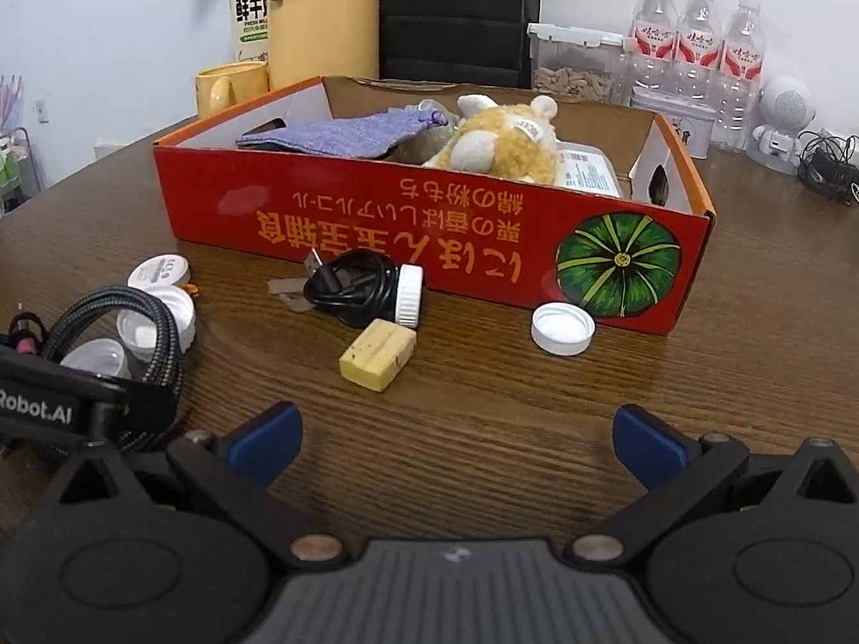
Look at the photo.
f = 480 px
Measured against the yellow block located at 378,354, the white cap located at 563,329 falls to the right in the image.
Sliding the purple knitted cloth located at 336,131 over to the red cardboard box located at 433,228 would move it in the image in this vertical direction: down.
toward the yellow block located at 378,354, the camera-relative depth direction for the purple knitted cloth located at 336,131: closer
The answer for where the purple knitted cloth located at 336,131 is vertically in the image relative to the white cap located at 563,329 is up.
To reach the white cap located at 563,329, the purple knitted cloth located at 336,131 would have to move horizontally in the image, toward the right.
Horizontally in the image, the red cardboard box located at 433,228 is, relative to the white cap located at 563,329, to the left.
